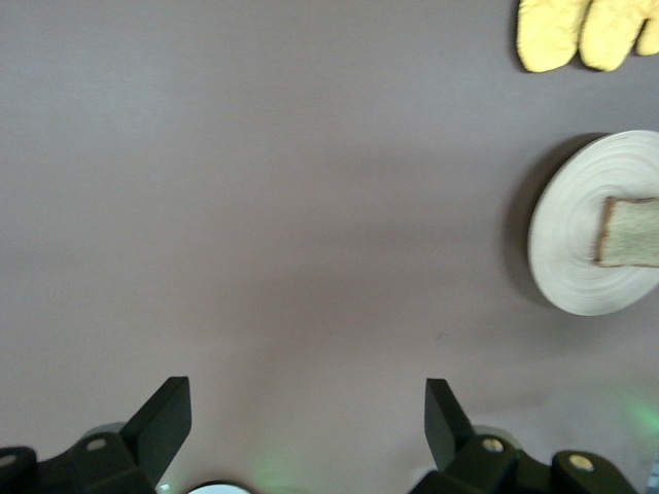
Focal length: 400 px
Between the surface at [400, 404] and the surface at [115, 424], the one that comes first in depth is the surface at [115, 424].
Subtracting the depth of the surface at [158, 452] from that of the surface at [354, 376] gives 54 cm.
Measured from the camera, the closer of the plate at [562, 242] and the surface at [73, 112] is the surface at [73, 112].
Going straight from the plate at [562, 242] to the surface at [253, 167] covers 50 cm.
The scene depth at the surface at [253, 167] is 53 cm.
